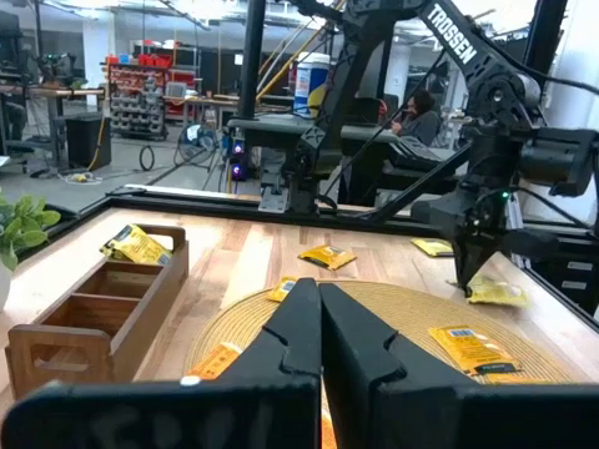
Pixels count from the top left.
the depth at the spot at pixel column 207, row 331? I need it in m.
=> 0.427 m from the camera.
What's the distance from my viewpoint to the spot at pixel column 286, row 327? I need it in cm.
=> Somewhere near 7.7 cm.
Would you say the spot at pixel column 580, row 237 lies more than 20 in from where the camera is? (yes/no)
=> yes
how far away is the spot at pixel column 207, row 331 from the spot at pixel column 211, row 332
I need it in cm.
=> Close to 0.4 cm.
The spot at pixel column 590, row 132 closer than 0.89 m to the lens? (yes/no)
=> yes
